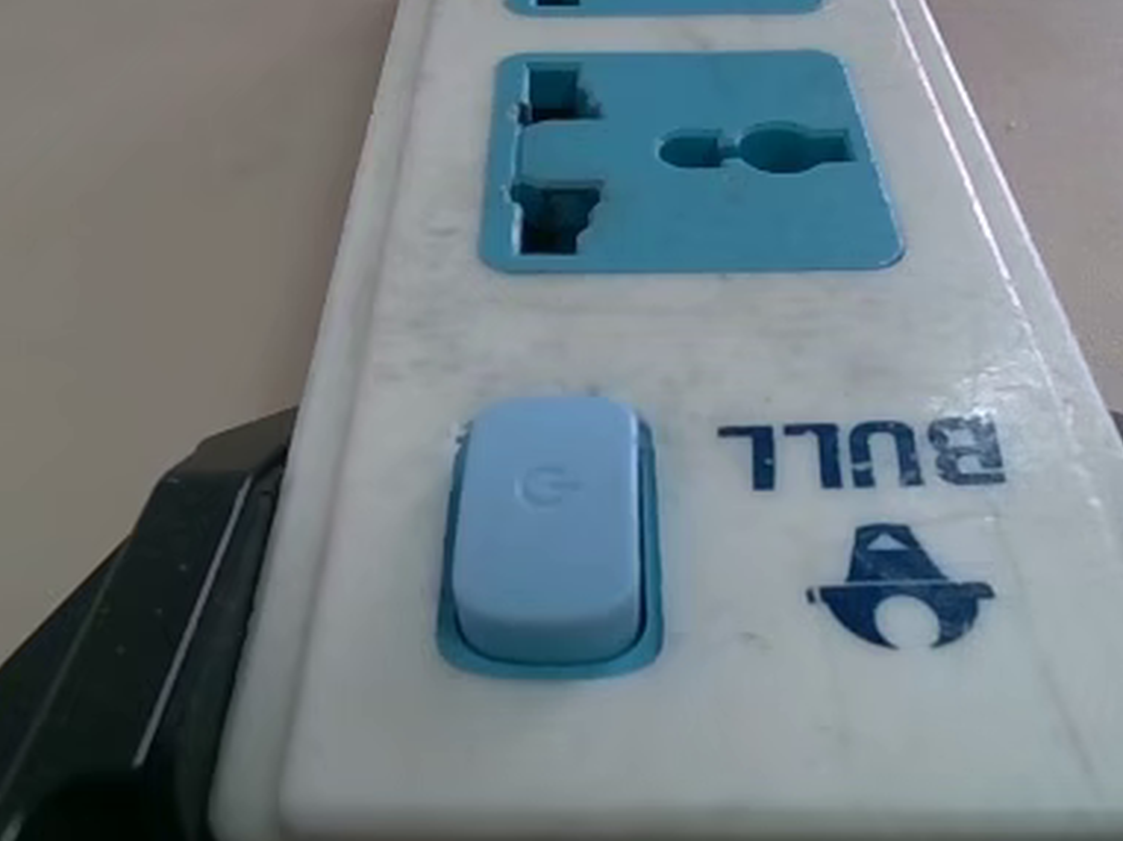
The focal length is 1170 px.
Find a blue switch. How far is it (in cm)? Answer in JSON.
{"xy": [551, 577], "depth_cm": 6.3}
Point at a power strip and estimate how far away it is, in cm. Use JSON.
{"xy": [727, 657], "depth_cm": 6.2}
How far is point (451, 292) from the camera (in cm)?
8.4
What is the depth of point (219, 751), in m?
0.062
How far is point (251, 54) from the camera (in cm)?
17.8
